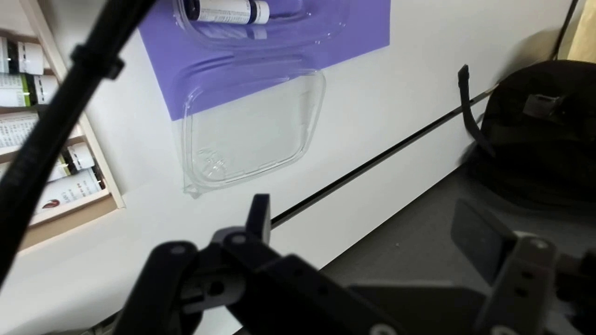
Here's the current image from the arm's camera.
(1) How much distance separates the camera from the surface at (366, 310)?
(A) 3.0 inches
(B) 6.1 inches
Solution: (A)
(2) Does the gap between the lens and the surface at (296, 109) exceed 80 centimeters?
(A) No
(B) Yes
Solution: (A)
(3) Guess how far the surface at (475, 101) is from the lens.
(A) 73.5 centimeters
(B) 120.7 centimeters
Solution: (A)
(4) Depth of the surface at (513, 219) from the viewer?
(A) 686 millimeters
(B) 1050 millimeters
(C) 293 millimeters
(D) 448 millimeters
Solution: (A)
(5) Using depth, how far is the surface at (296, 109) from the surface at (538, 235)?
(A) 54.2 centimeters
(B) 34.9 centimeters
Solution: (A)
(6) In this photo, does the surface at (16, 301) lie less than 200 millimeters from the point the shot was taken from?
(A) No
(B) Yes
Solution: (A)
